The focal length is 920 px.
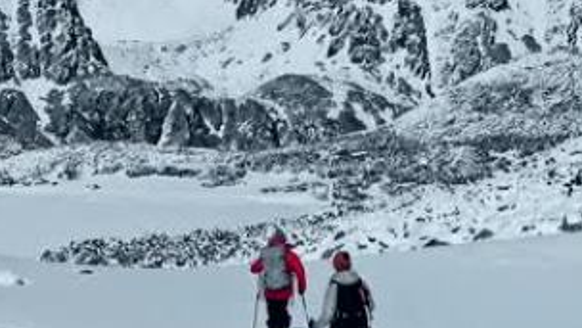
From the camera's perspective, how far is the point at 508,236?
878 inches

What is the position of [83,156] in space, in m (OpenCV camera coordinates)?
(-16.27, -0.60, 71.34)

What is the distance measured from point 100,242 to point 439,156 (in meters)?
42.5

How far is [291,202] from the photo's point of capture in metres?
51.7

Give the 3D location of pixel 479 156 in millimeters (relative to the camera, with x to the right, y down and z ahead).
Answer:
(14902, -558, 73653)

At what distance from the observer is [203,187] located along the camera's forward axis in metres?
58.2

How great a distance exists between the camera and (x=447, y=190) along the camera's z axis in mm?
32912

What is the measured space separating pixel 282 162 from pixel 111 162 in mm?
14058

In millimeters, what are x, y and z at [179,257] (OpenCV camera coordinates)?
(-3825, 3201, 31031)

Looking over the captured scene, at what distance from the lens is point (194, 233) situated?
3684 cm

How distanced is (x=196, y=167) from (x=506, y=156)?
23.9 meters

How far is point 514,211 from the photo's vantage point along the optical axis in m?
24.1

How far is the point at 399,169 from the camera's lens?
6608cm

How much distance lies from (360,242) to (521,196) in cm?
453

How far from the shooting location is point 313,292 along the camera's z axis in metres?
18.3

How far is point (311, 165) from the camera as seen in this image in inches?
2818

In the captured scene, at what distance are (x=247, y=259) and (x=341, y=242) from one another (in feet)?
10.6
